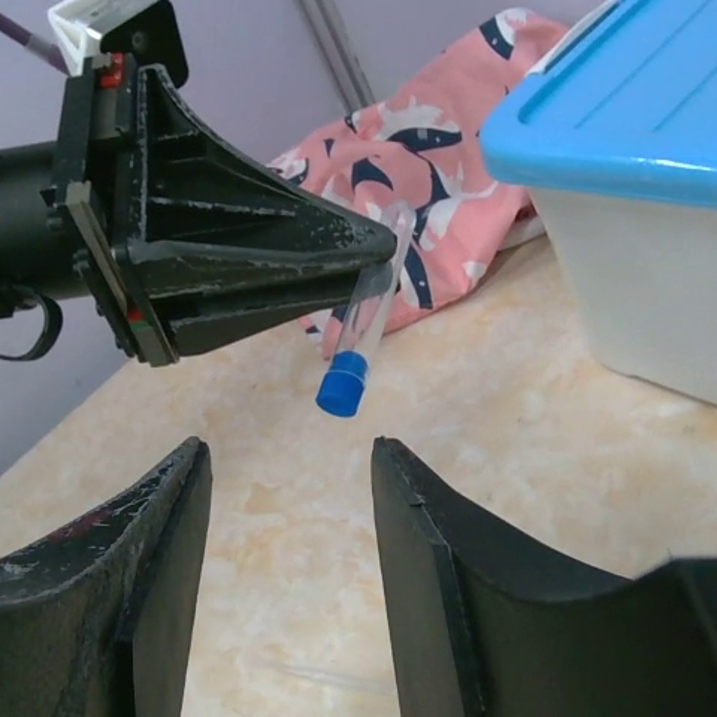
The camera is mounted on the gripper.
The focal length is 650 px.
[request] To push the blue lid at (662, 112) toward the gripper, which side of it should your hand go on, right or left, as seen from the camera?
(A) right
(B) left
[reply] (A)
[request] Suppose a robot drags the blue lid a little to the right. Relative to the image, is that toward the centre or away from the centre?
(A) away from the centre
(B) toward the centre
[reply] (A)
[request] For a time-of-flight sensor at the lens, would the blue lid or the blue cap at (341, 392) return its echo earlier? Select the blue cap at (341, 392) or the blue lid.
(A) the blue cap
(B) the blue lid
[reply] (A)
